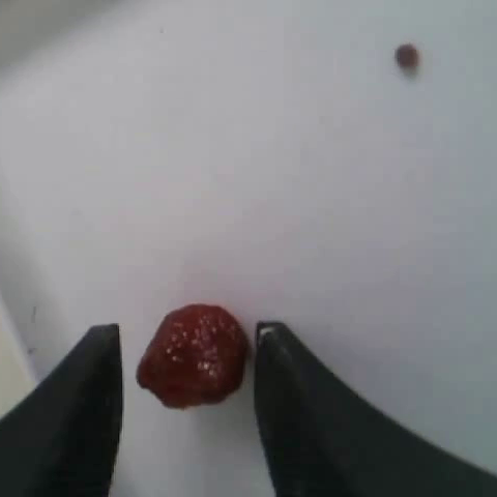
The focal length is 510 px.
The straight-line distance between the gripper tips and the flat white rectangular tray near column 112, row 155 is 5.4 cm.
Laterally, the loose date lies away from the gripper tips by 0.1 cm to the right.
